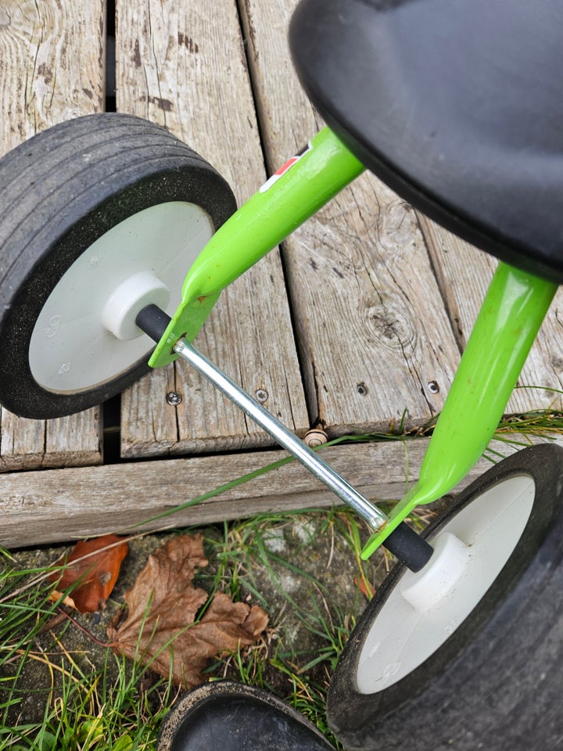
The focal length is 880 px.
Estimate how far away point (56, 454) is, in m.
0.609
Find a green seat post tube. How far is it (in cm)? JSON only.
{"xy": [479, 387], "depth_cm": 43.9}
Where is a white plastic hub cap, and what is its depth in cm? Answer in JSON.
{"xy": [446, 584], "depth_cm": 47.4}
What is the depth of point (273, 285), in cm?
69.5
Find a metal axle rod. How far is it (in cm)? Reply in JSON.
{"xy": [291, 443], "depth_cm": 50.8}
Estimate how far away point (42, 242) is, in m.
0.474
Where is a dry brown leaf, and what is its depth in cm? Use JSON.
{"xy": [177, 616], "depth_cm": 63.3}
